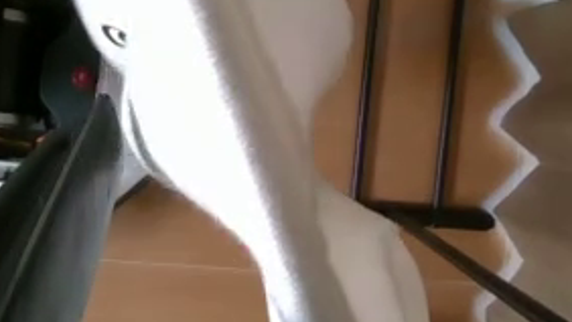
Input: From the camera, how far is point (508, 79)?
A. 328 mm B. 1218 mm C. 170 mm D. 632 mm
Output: B. 1218 mm
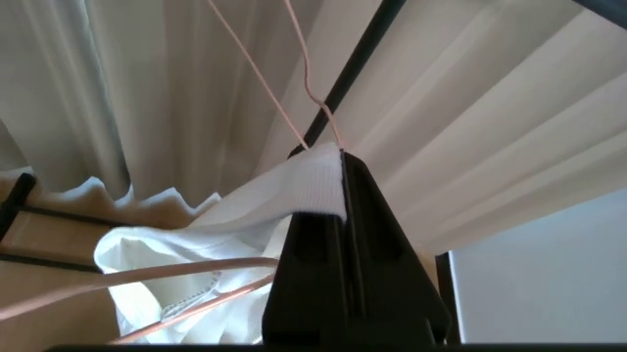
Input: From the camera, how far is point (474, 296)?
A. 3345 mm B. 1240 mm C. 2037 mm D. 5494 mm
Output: B. 1240 mm
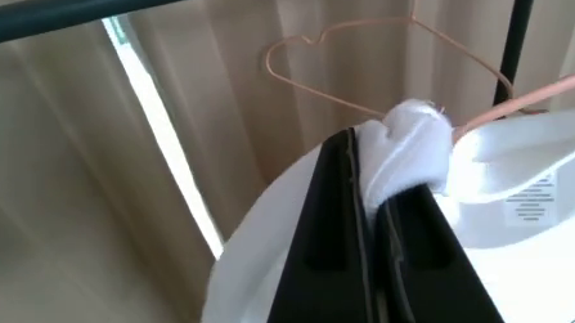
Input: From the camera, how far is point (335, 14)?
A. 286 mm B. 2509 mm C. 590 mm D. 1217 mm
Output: C. 590 mm
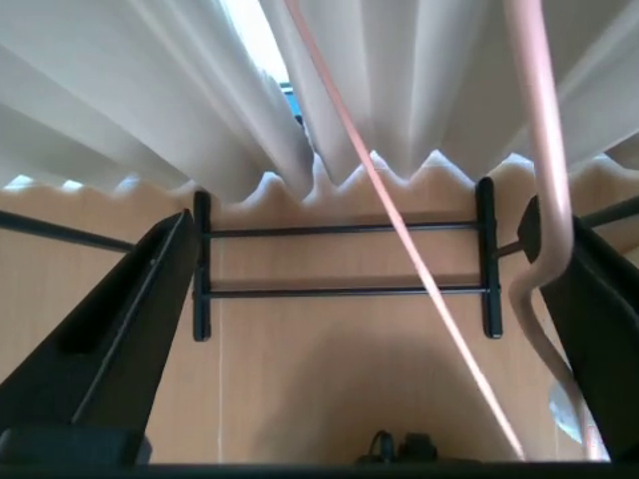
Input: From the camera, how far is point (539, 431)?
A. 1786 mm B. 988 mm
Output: B. 988 mm
